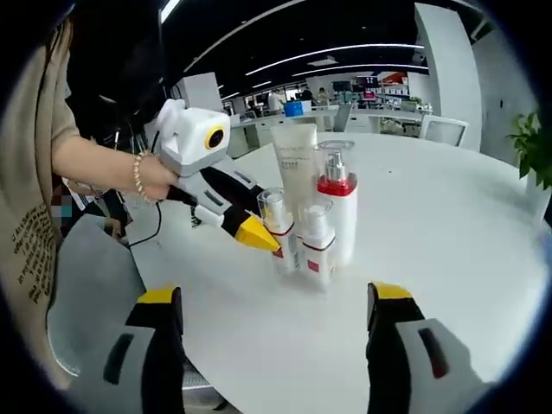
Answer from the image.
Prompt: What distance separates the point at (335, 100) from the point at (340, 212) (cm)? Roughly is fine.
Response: roughly 555 cm

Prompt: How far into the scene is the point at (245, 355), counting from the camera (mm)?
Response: 150 mm or so.

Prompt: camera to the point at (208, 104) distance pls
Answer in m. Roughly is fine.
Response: Roughly 3.89 m.

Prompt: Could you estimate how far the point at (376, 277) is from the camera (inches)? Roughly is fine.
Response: Approximately 8 in.

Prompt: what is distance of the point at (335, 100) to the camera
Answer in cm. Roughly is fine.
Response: It's about 446 cm away.

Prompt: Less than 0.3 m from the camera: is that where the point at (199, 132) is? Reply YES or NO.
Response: YES

